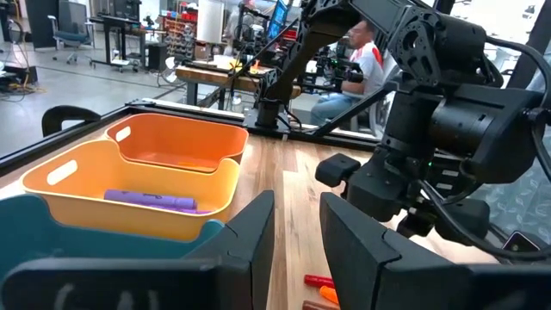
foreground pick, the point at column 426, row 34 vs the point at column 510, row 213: the point at column 426, row 34
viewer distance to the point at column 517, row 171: 226 mm
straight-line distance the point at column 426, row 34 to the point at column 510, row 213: 2226 mm
